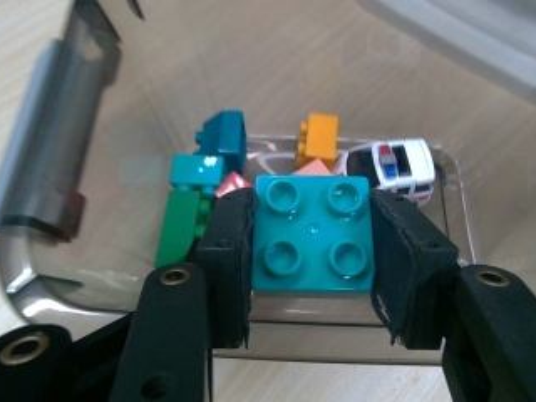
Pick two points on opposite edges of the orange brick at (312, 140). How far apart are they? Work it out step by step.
Physical size ≈ 2.7 cm
Edge pixels: (296, 140), (336, 142)
Size in the image = √((336 - 296)² + (142 - 140)²) = 40 px
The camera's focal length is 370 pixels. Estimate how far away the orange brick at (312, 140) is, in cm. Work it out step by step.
Distance = focal length × physical size / size in the image = 370 × 2.7 / 40 = 25.0 cm
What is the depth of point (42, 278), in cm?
10.9
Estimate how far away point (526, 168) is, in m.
0.268
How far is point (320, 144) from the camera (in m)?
0.232
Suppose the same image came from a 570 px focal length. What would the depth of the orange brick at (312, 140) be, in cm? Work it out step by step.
Distance = focal length × physical size / size in the image = 570 × 2.7 / 40 = 38.5 cm
